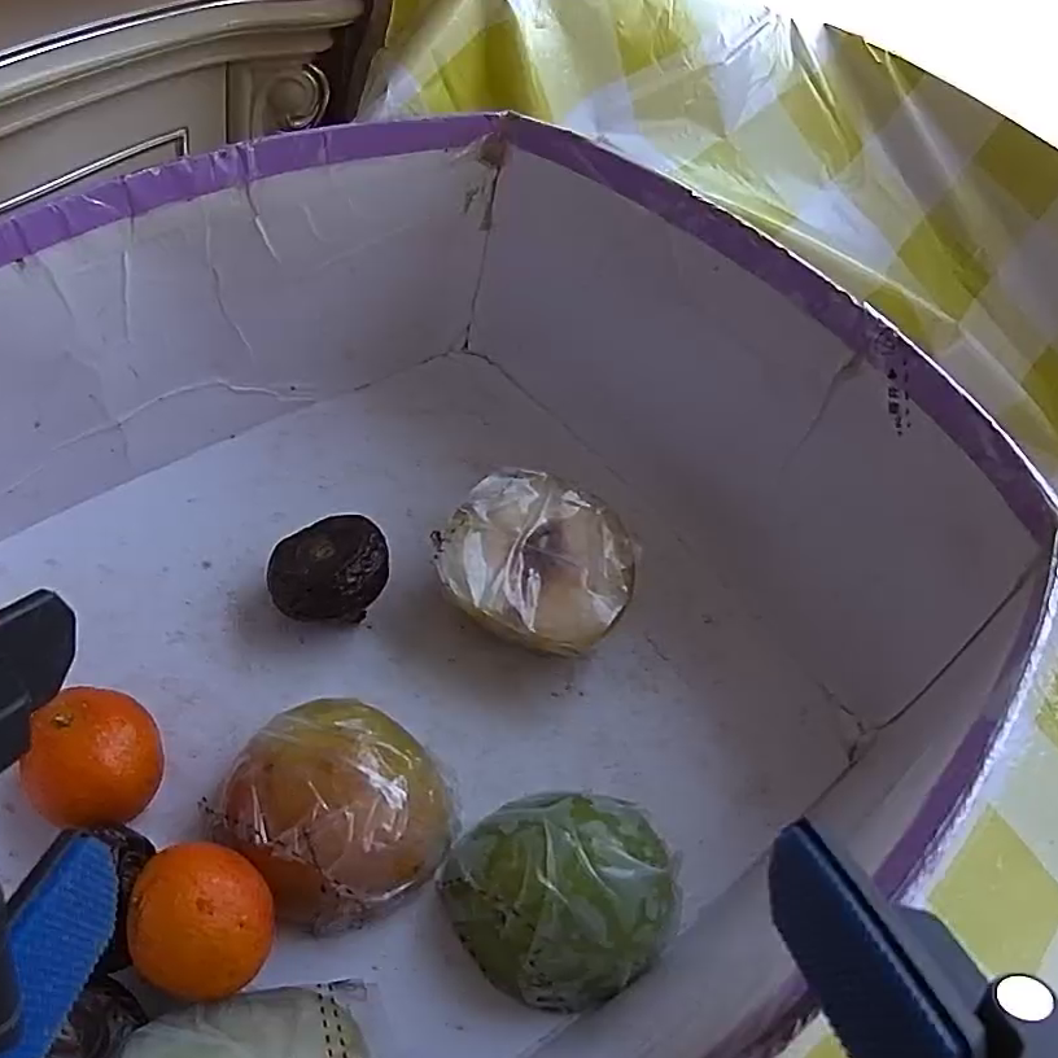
**If the robot picked up the plastic-wrapped green fruit near (559, 891), which horizontal direction would it need to carry it to reach the dark brown fruit near (328, 569)?**
left

**Assuming the dark brown fruit near (328, 569) stays put, should the plastic-wrapped green fruit near (559, 891) be carried down or up in the picture to reach it?**
up

**Is the dark brown fruit near (328, 569) too wide relative to a 3 inches gripper opening? Write 1 for yes and 0 for no.**
0

